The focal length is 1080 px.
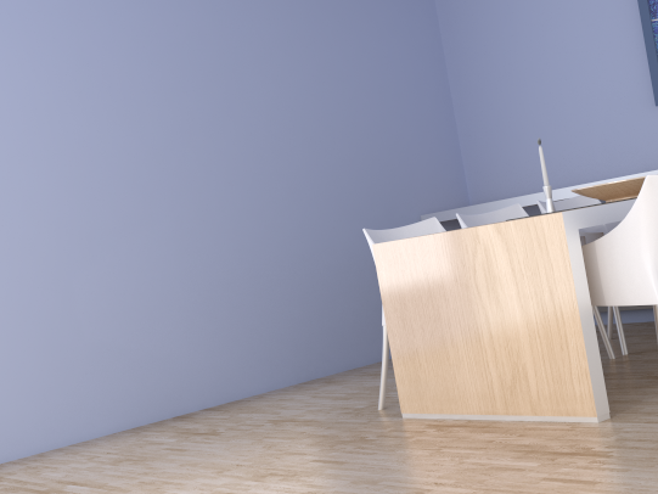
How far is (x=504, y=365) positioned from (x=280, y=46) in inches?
121

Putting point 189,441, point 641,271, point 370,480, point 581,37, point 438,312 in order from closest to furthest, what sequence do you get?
point 370,480, point 641,271, point 438,312, point 189,441, point 581,37

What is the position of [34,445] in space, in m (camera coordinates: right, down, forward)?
(-1.41, 0.95, 5.21)

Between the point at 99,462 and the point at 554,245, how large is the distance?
220 cm

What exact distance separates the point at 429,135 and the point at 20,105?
274cm

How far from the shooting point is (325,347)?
6.32 m

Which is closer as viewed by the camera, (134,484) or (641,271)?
(641,271)

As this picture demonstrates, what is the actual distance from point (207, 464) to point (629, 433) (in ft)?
5.33

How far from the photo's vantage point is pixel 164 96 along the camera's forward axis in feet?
19.2

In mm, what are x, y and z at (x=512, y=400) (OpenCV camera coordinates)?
(666, 558, 3892)

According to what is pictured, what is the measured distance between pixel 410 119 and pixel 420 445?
3.52 m

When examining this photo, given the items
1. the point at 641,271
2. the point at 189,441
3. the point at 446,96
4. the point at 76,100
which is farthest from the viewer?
the point at 446,96

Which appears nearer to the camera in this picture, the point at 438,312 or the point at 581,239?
the point at 438,312

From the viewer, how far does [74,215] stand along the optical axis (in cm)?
546

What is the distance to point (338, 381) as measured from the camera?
595 cm

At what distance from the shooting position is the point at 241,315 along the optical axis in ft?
19.7

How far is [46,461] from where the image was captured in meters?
4.91

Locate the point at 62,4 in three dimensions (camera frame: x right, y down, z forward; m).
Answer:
(-1.36, -1.24, 5.54)

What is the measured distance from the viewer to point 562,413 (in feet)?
12.2

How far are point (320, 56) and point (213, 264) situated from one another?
1.50m

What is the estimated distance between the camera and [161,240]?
5741 mm

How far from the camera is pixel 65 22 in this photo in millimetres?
5538

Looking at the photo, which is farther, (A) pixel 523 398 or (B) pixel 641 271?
(A) pixel 523 398
